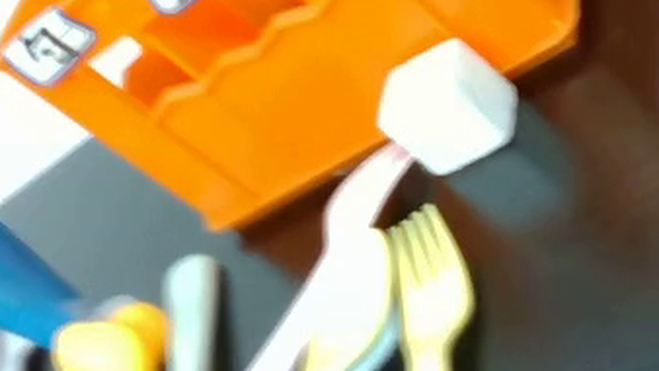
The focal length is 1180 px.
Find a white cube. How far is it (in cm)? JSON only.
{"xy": [449, 106], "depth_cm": 42.0}
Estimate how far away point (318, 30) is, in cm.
44.1
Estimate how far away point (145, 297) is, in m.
0.551
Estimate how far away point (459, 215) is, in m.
0.422
